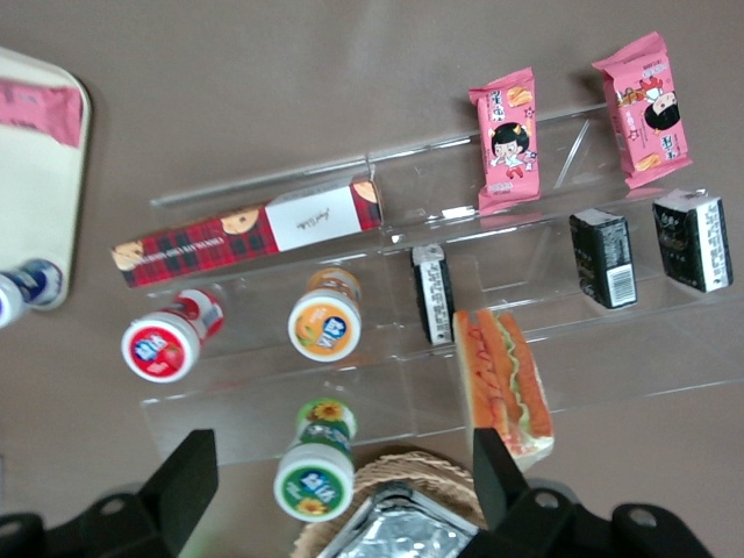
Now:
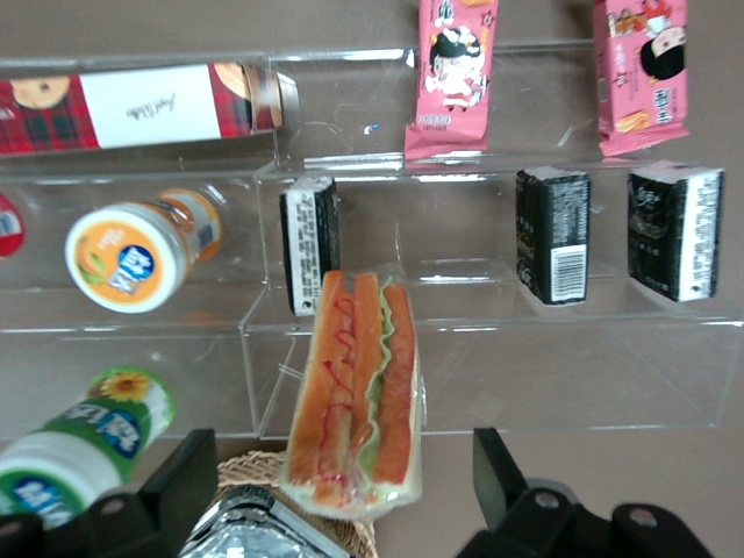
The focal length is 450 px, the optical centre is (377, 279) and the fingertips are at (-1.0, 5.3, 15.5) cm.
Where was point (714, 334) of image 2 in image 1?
[738, 311]
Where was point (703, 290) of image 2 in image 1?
[723, 281]
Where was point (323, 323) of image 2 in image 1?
[466, 348]
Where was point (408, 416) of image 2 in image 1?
[541, 397]
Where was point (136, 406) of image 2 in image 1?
[340, 423]
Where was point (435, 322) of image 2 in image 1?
[528, 334]
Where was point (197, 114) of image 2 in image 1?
[344, 219]
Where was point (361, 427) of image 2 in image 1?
[514, 408]
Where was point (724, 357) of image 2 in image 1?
out of view
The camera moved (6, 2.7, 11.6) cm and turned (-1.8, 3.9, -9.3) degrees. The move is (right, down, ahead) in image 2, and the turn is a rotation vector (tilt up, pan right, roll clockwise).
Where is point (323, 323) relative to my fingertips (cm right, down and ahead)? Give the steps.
Same point in image 1: (466, 348)
Lens distortion: small
Without the rotation = (466, 348) rotated by (1.8, -3.9, 9.3) degrees = (423, 344)
Disparity in x = 423 − 323 = 100 px
Pixels from centre = 423 − 377 = 46 px
Depth = (focal length × move right − pixels from centre × move ahead) ÷ disparity = (450 × 6 − 46 × 11.6) ÷ 100 = (2700 − 533.6) ÷ 100 = 2166.4 ÷ 100 = 21.7 cm
Right of the camera = (x − centre x) × depth ÷ focal length = (323 − 377) × 21.7 ÷ 450 = -2.6 cm
Down from the camera = (y − centre y) × depth ÷ focal length = (323 − 279) × 21.7 ÷ 450 = 2.1 cm
Offset = (right, down, depth) − fingertips = (-2.6, 2.1, 21.7) − (-1.0, 5.3, 15.5) = (-1.6, -3.2, 6.2) cm
Between the fingers? no
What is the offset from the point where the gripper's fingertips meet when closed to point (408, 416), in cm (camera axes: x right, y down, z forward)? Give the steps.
Same point in image 1: (541, 397)
Lens distortion: small
Without the rotation = (541, 397) rotated by (1.8, -3.9, 9.3) degrees = (487, 402)
Disparity in x = 487 − 408 = 79 px
Pixels from centre = 487 − 377 = 110 px
Depth = (focal length × move right − pixels from centre × move ahead) ÷ disparity = (450 × 6 − 110 × 11.6) ÷ 79 = (2700 − 1276) ÷ 79 = 1424 ÷ 79 = 18.0 cm
Right of the camera = (x − centre x) × depth ÷ focal length = (408 − 377) × 18.0 ÷ 450 = 1.2 cm
Down from the camera = (y − centre y) × depth ÷ focal length = (416 − 279) × 18.0 ÷ 450 = 5.5 cm
Offset = (right, down, depth) − fingertips = (1.2, 5.5, 18.0) − (-1.0, 5.3, 15.5) = (2.2, 0.2, 2.5) cm
Between the fingers? no
